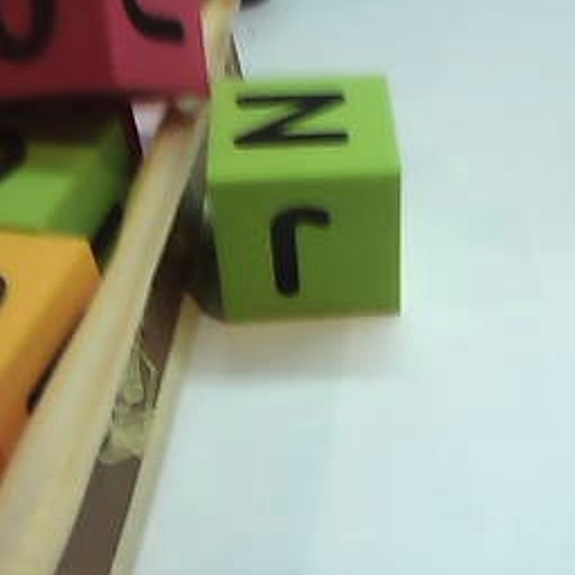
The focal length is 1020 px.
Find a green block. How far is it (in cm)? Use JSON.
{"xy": [302, 162], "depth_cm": 26.4}
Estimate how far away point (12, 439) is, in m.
0.210
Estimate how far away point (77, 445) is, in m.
0.195
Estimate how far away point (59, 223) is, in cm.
24.6
